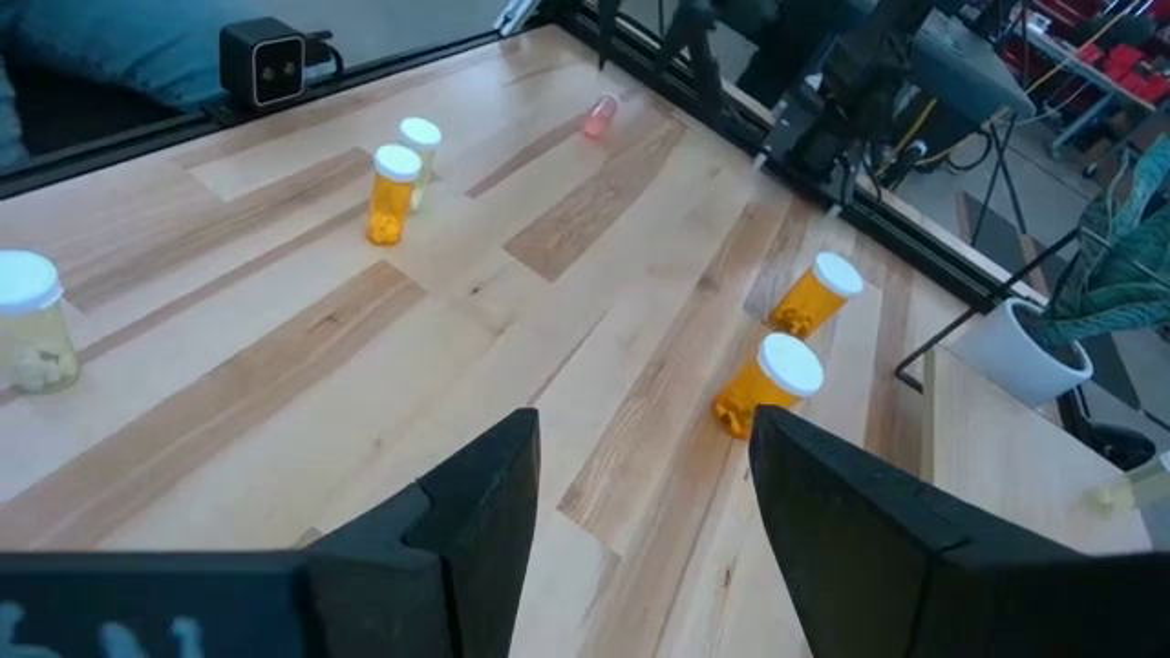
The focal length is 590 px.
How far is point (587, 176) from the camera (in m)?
0.541
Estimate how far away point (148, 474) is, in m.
0.247
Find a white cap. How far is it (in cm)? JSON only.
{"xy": [30, 282], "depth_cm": 21.6}
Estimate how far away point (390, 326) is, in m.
0.346
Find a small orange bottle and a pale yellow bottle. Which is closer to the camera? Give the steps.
Small orange bottle: at (777, 381), depth ≈ 35.9 cm
Pale yellow bottle: at (39, 357), depth ≈ 23.6 cm
Comparison: 23.6 < 35.9
Closer: pale yellow bottle
